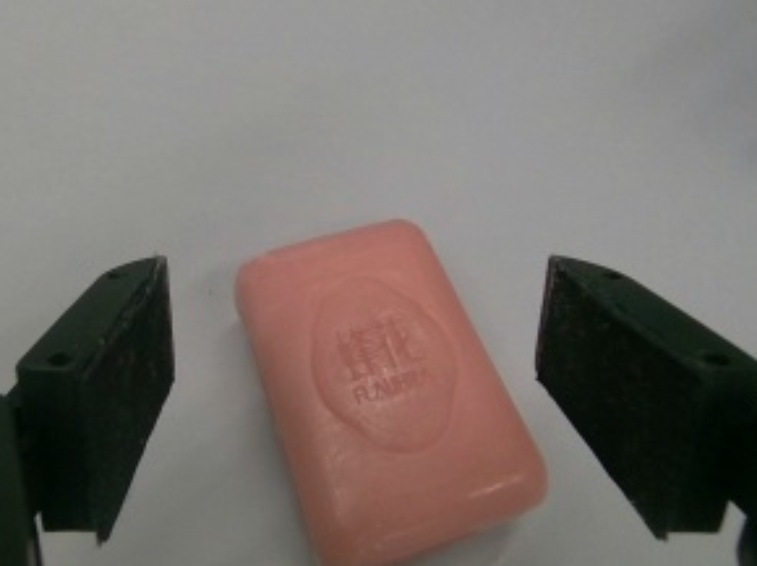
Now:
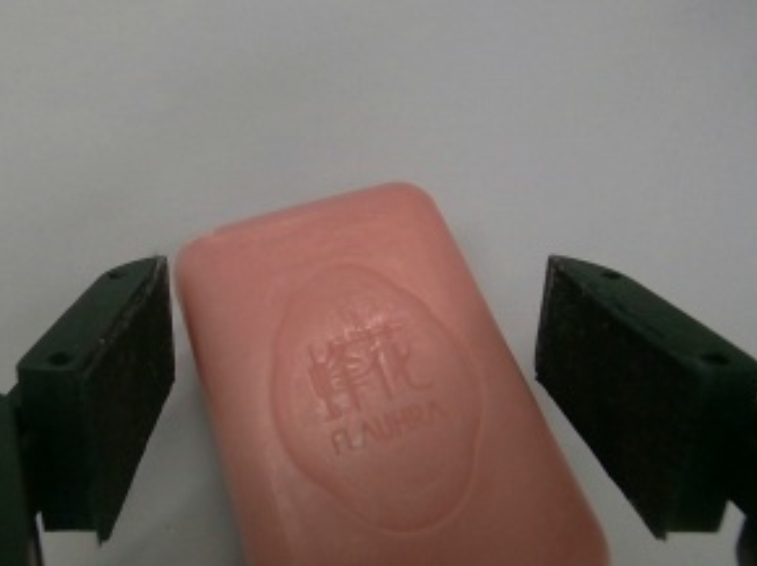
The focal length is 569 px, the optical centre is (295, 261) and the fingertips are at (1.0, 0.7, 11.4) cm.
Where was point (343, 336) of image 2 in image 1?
[361, 325]
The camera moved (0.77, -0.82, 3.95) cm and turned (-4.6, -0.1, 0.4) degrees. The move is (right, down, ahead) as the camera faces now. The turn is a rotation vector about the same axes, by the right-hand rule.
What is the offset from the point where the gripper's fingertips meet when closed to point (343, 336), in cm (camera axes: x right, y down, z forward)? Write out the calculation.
In image 1: (361, 325)
Lens distortion: small
Without the rotation = (361, 325) rotated by (4.6, 0.1, -0.4) degrees = (362, 279)
Disparity in y = 279 - 336 = -57 px
Pixels from centre = 279 - 261 = 18 px
Depth = (focal length * move down - pixels from centre * move ahead) / disparity = (569 * (-0.82) - 18 * 3.95) / (-57) = (-466.58 - 71.1) / (-57) = -537.68 / (-57) = 9.4 cm
Right of the camera = (x - centre x) * depth / focal length = (343 - 295) * 9.4 / 569 = 0.8 cm
Down from the camera = (y - centre y) * depth / focal length = (336 - 261) * 9.4 / 569 = 1.2 cm
From the fingertips = (right, down, depth) - fingertips = (0.8, 1.2, 9.4) - (1.0, 0.7, 11.4) = (-0.2, 0.5, -2.0) cm
Would the fingertips close on that exact spot? yes
